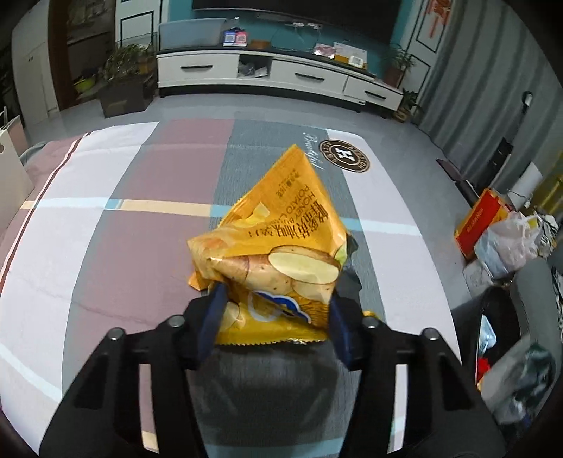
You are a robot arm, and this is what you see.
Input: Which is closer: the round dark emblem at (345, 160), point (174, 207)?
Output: point (174, 207)
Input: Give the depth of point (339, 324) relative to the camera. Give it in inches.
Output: 3.1 inches
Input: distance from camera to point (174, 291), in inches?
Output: 5.8 inches
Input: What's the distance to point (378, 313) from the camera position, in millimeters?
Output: 161 millimeters
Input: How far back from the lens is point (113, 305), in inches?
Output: 5.0 inches
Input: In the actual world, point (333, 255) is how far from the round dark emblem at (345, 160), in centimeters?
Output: 22.6 centimeters
